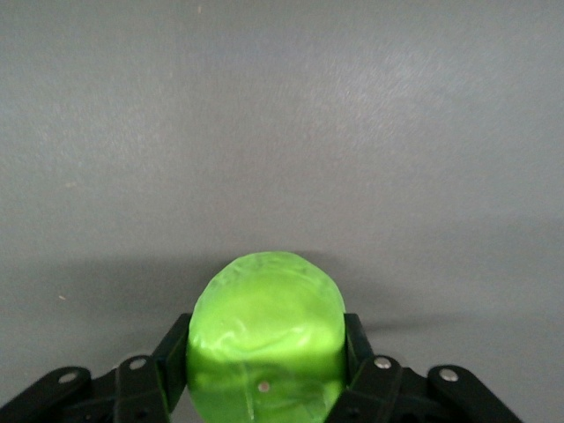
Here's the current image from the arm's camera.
Question: how far past the apple at (267, 331) is pixel (240, 48), depth-wise
Measure in cm. Roughly is fine.
Answer: It's 6 cm farther away.

Question: Give the depth of pixel (266, 293) relative to the camera. Measure in cm. Roughly is fine.
Answer: About 13 cm from the camera.

Question: Range to pixel (381, 86) (cm)? Roughly is fine.
Answer: Roughly 18 cm.

